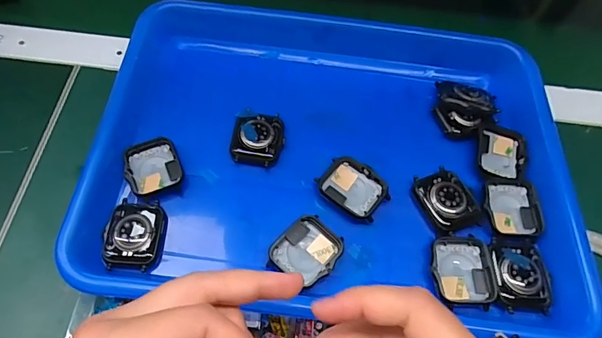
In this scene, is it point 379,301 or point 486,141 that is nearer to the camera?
point 379,301

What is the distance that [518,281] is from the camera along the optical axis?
0.28 meters

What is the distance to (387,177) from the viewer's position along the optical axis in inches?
12.31

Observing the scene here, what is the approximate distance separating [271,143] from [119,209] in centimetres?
11.5

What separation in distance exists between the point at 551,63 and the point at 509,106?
165.7 centimetres

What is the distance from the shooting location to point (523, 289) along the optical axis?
0.907 ft

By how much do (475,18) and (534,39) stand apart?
24.6cm

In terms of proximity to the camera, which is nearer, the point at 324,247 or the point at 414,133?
the point at 324,247

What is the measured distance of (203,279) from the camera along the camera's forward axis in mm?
182

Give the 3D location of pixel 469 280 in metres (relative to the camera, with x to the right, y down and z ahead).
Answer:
(0.108, 0.072, 0.282)

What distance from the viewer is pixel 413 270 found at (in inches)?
11.07

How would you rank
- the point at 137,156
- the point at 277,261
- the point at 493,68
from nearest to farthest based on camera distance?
the point at 277,261, the point at 137,156, the point at 493,68

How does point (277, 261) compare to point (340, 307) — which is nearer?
point (340, 307)

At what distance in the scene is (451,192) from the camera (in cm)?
30.2

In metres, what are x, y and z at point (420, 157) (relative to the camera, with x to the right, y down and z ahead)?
(0.088, -0.008, 0.323)

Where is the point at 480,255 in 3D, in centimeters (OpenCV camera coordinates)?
(11.6, 5.7, 28.7)

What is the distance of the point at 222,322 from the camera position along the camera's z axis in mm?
164

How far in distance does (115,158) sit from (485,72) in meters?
0.31

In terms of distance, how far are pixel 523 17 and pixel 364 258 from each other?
6.086 feet

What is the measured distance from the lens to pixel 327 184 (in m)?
0.30

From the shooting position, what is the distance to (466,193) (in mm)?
305

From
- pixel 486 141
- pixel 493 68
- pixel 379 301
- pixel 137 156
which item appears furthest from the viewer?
pixel 493 68

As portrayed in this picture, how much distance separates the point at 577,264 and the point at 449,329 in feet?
0.55
